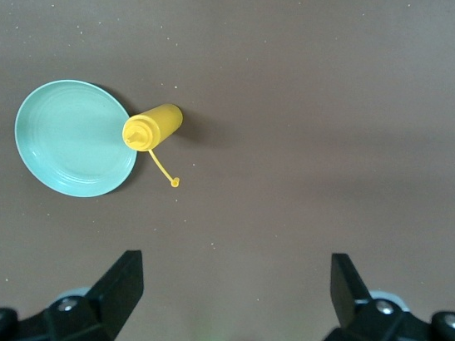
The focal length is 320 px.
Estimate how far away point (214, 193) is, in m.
0.58
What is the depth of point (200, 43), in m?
0.51
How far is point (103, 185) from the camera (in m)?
0.55
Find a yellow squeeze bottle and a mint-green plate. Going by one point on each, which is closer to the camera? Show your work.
Yellow squeeze bottle: at (148, 128), depth ≈ 39.5 cm
Mint-green plate: at (69, 124), depth ≈ 53.6 cm
Compare the depths: 39.5 < 53.6
Closer: yellow squeeze bottle
